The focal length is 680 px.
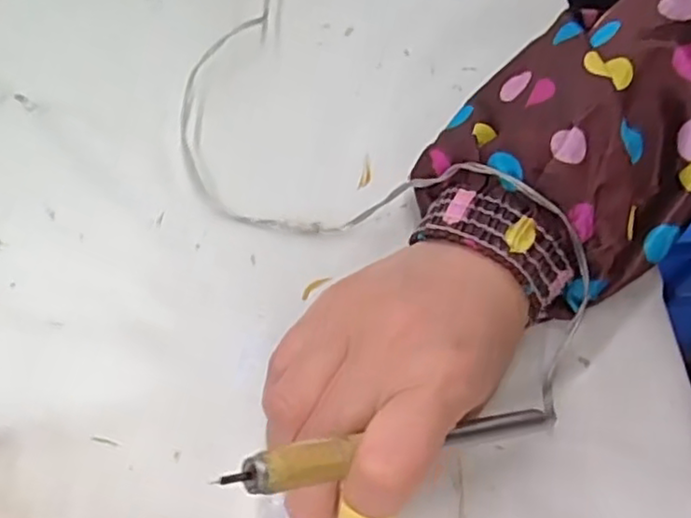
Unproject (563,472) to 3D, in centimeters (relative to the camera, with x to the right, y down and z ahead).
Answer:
(8.4, 8.2, 26.9)

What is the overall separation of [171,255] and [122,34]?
0.167m

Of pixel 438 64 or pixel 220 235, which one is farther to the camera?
pixel 438 64

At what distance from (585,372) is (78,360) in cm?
22.0

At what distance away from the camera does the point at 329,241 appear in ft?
1.069

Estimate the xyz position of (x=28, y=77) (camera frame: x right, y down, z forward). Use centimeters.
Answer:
(-18.5, -10.6, 38.7)

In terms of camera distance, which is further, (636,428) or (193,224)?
(193,224)

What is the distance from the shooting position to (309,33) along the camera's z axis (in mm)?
396

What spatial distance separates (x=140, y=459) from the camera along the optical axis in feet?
0.937

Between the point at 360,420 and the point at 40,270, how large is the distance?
19.5 centimetres

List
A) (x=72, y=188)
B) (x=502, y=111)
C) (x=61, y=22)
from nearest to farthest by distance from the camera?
1. (x=502, y=111)
2. (x=72, y=188)
3. (x=61, y=22)

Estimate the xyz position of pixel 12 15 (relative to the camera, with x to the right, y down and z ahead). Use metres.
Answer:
(-0.210, -0.154, 0.416)

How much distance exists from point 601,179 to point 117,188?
0.234 m

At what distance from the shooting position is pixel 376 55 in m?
0.387

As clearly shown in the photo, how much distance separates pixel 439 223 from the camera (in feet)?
0.905

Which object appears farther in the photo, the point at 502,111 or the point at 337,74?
the point at 337,74

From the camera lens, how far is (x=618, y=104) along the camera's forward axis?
27.5 cm

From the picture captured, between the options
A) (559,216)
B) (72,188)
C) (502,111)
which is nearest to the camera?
(559,216)

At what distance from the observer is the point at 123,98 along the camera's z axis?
381 mm

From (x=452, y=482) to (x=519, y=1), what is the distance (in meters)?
0.277

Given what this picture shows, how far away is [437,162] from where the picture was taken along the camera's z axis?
0.961 feet

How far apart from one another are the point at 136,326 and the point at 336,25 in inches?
8.23

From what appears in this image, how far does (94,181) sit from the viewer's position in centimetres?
35.5
